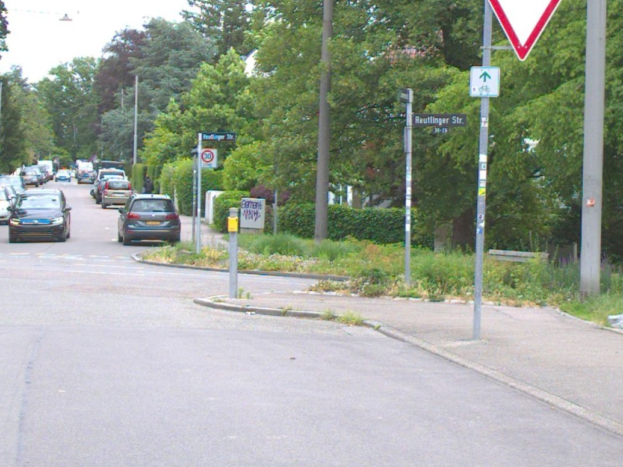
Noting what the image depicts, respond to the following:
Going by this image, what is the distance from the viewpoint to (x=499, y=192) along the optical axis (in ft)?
184

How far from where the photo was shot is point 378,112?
57.8 m

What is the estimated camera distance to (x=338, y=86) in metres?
56.9

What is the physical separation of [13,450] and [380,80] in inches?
1748

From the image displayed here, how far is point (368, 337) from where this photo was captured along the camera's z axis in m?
22.3

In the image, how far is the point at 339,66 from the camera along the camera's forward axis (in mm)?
55568

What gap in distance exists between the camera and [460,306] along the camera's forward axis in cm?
2718

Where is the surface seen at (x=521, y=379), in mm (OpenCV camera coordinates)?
(1713, 1182, 16932)

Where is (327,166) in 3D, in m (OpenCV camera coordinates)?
(0.49, -2.03, 62.98)

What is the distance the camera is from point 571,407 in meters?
14.9

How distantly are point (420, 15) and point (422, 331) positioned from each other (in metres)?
34.4

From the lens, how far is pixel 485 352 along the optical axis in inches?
777

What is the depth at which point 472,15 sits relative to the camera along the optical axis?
194 feet

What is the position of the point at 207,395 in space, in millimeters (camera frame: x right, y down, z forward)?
(-767, 1193, 15262)
